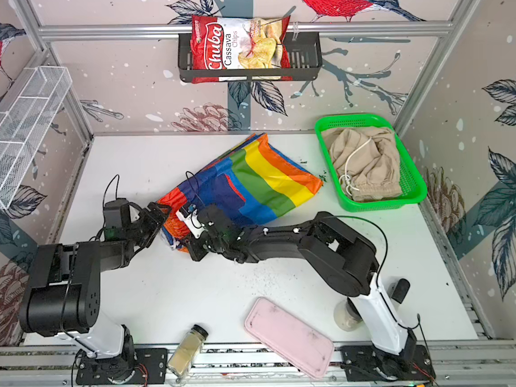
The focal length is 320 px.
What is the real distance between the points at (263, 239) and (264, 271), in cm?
26.4
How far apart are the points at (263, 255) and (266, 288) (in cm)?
22.0
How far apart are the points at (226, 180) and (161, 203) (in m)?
0.223
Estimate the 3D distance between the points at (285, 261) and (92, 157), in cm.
77.6
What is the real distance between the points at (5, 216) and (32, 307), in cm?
49.6
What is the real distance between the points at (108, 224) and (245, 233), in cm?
31.8
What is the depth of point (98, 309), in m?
0.505
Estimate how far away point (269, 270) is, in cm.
89.6
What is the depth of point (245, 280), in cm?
87.9
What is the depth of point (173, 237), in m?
0.941
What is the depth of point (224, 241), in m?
0.765
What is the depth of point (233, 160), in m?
1.079
